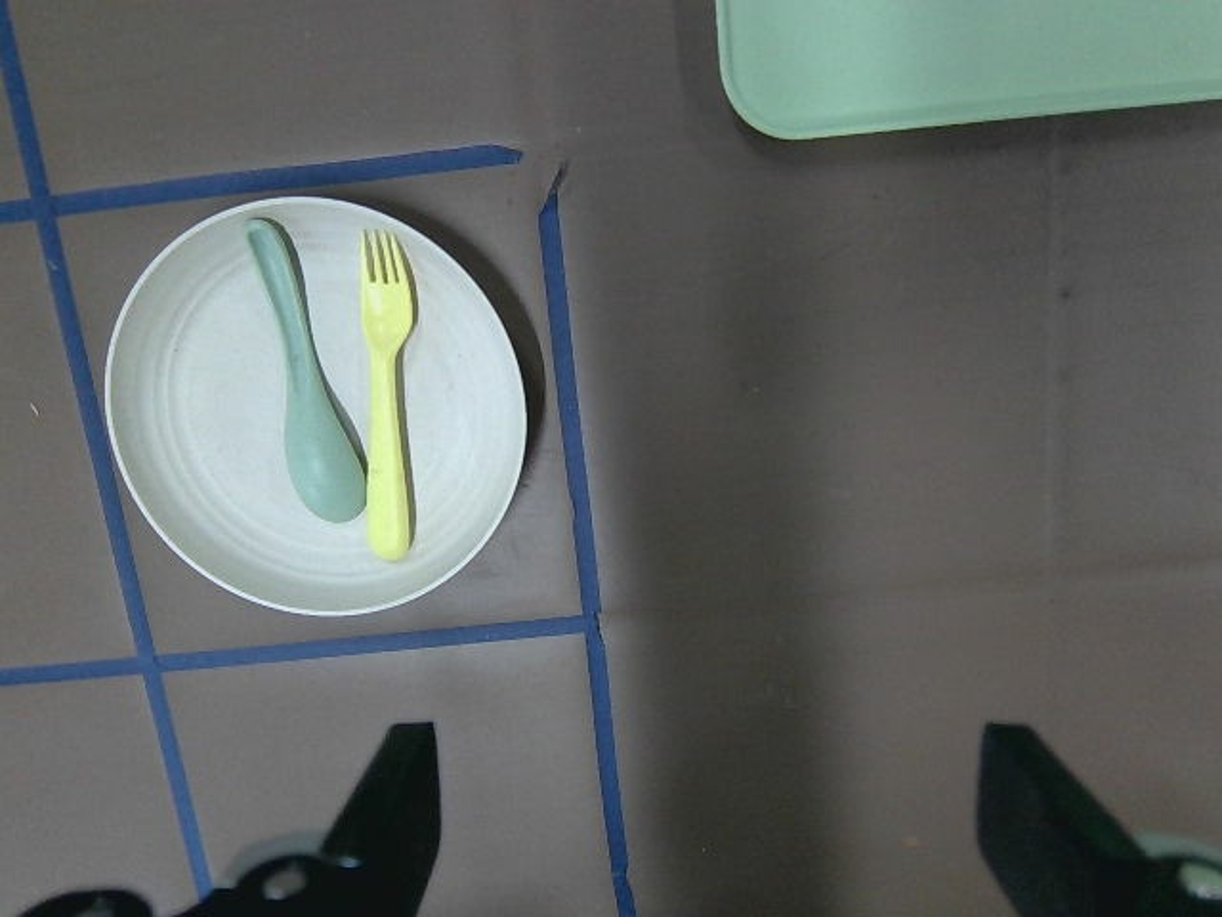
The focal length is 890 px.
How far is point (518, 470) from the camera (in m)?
0.428
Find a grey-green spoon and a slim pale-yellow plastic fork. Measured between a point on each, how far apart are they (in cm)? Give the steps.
Grey-green spoon: at (325, 467), depth ~ 43.8 cm
Slim pale-yellow plastic fork: at (388, 297), depth ~ 41.7 cm
Gap in the image plane ~ 8.8 cm
Depth gap = 43.8 - 41.7 = 2.1 cm
Straight-line distance = sqrt(gap in the image plane**2 + depth gap**2) = sqrt(8.8**2 + 2.1**2) = 9.0 cm
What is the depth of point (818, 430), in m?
0.440
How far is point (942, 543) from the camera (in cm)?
45.2
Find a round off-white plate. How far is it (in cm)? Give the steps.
Location: (197, 352)
Edge pixels: (105, 405), (524, 405)
Size in the image = 524 - 105 = 419 px
Actual size ~ 19.7 cm
Distance = focal length * actual size / size in the image = 890 * 19.7 / 419 = 41.8 cm
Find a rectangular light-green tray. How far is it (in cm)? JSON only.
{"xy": [812, 67], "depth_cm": 40.0}
